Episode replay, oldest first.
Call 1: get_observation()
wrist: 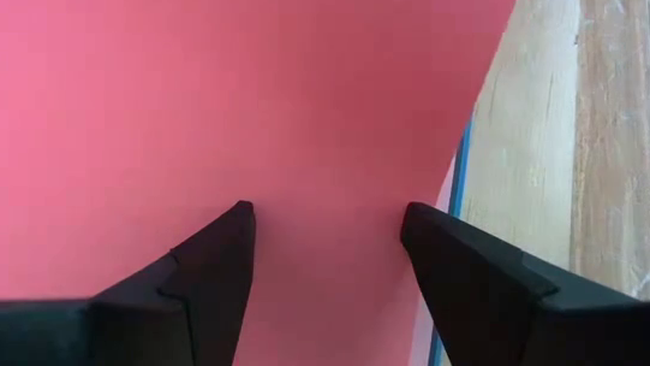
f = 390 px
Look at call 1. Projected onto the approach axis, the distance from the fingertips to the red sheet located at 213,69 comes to 0.6 in.
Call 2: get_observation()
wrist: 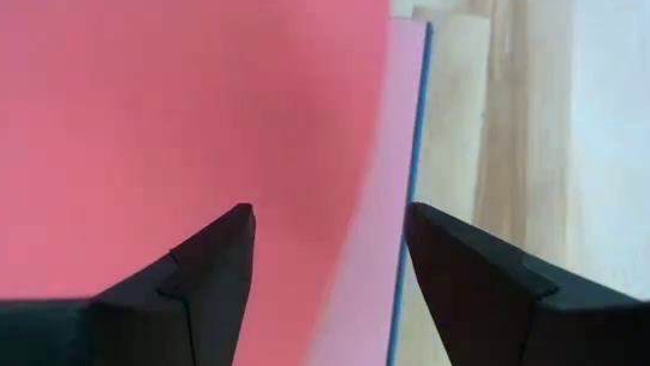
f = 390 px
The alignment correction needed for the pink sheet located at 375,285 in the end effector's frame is 1.0 in right and 2.5 in down.
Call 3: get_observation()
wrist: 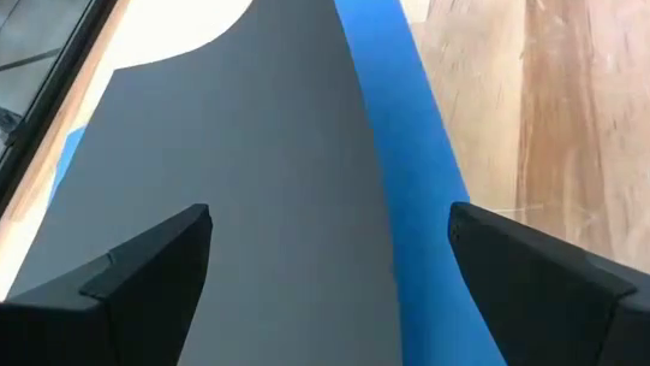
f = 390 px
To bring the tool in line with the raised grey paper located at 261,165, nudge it left.
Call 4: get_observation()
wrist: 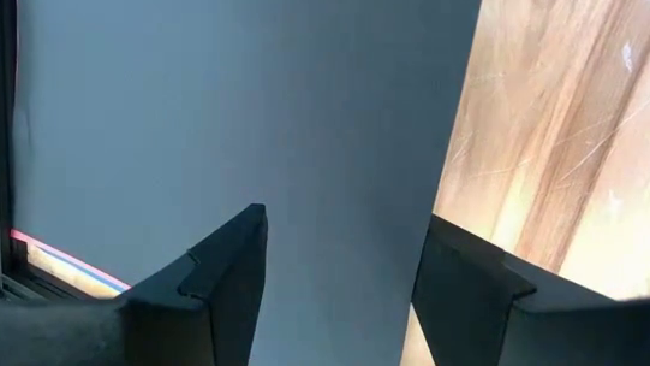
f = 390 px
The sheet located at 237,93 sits 4.1 in from the gripper's fingertips.
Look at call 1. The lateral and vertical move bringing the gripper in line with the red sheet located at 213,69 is 1.4 in left and 1.6 in up.
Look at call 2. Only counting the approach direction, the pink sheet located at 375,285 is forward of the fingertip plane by 2.1 in.
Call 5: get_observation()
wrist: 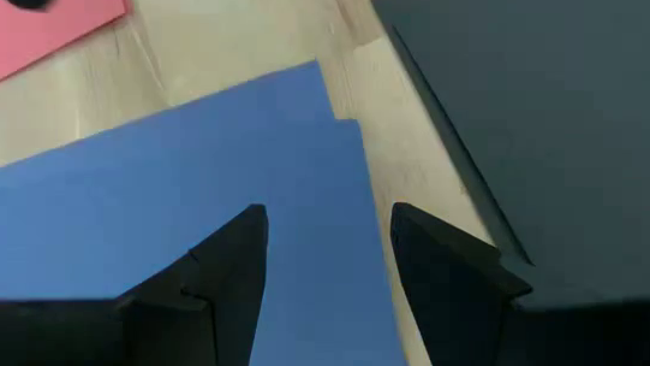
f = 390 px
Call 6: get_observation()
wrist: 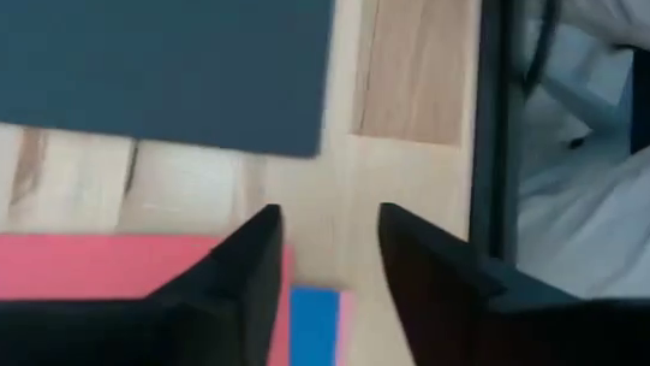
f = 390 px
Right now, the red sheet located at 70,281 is 4.3 in from the gripper tips.
